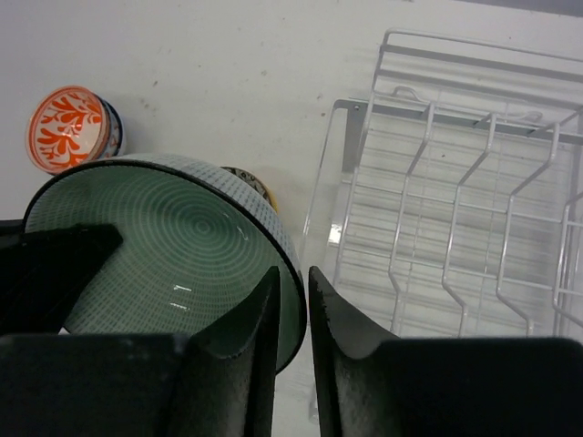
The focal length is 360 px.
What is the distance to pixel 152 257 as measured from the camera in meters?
0.175

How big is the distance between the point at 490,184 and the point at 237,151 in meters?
0.349

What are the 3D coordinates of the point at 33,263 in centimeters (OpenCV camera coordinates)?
(-9.5, 1.4, 12.6)

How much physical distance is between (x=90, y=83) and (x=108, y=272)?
504mm

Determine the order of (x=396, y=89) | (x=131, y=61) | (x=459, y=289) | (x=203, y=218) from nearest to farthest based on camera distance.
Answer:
(x=203, y=218) < (x=459, y=289) < (x=396, y=89) < (x=131, y=61)

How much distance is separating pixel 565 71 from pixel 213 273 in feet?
1.864

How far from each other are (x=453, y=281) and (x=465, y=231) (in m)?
0.068

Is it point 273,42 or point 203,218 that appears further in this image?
point 273,42

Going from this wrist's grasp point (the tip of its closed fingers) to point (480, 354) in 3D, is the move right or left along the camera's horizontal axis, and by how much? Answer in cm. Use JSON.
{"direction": "right", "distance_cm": 1.8}

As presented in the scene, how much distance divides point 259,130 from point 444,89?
10.52 inches

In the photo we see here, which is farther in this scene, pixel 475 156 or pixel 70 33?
pixel 70 33

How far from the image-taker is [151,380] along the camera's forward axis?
3.1cm

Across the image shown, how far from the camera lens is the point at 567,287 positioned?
1.478 ft

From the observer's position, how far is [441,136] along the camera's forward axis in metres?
0.492

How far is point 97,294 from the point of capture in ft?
0.530

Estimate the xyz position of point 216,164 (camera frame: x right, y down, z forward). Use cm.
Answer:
(-11.7, -8.5, 50.9)

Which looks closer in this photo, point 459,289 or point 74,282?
point 74,282

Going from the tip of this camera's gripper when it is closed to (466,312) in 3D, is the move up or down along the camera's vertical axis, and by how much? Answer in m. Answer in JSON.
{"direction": "down", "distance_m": 0.095}

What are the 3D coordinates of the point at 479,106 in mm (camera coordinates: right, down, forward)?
(251, -163, 493)

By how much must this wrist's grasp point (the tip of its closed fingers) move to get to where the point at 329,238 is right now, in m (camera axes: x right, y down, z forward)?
(0.042, 0.001, 0.333)

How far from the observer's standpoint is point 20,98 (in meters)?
0.549

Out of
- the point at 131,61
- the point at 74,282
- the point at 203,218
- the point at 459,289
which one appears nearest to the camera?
the point at 74,282

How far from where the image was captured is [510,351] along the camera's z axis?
1.30 inches

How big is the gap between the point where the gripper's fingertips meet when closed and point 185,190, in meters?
0.058

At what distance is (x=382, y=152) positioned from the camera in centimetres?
49.3

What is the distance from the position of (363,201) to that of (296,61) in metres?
0.231

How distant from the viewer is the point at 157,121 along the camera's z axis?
0.526 metres
